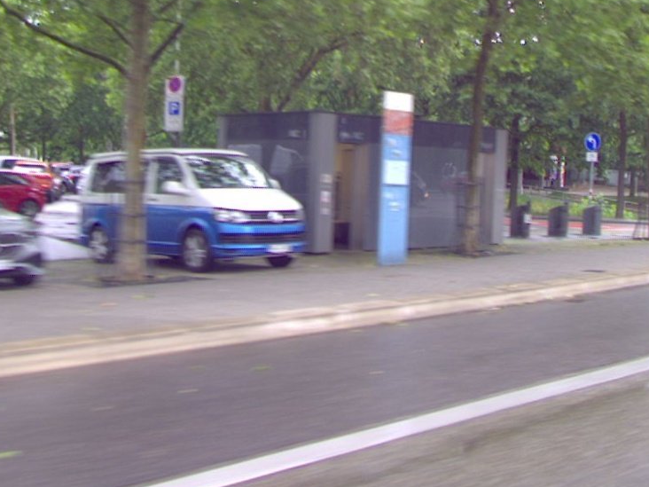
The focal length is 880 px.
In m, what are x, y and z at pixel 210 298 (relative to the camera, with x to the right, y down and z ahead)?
(-1.30, 0.60, 10.01)

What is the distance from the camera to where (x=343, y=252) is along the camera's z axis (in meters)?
16.7

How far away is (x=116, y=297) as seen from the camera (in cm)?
988

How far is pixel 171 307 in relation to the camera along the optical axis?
30.3ft

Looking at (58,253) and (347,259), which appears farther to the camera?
(58,253)

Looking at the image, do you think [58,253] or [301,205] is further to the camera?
[58,253]

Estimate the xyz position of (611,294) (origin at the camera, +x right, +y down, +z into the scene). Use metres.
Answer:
(3.98, 0.66, 12.65)

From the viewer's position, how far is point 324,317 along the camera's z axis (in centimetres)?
936

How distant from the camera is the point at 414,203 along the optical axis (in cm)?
1832

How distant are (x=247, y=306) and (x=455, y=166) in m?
10.7

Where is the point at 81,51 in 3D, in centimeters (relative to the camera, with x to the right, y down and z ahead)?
(-652, -495, 2292)

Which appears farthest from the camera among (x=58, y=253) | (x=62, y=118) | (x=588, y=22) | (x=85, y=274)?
(x=62, y=118)

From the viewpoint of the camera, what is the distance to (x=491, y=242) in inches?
798

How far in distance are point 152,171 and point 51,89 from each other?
152 ft

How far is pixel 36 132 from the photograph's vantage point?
71.8 meters

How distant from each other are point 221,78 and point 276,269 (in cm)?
2249

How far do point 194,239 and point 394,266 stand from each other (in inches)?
126

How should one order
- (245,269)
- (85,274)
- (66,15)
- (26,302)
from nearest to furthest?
1. (26,302)
2. (85,274)
3. (245,269)
4. (66,15)

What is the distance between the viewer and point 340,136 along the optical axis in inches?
655

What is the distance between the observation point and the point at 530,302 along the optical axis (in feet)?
38.8

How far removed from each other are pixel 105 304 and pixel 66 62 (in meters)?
17.5

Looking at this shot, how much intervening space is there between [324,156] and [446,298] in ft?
20.5

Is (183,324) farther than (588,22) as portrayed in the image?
No
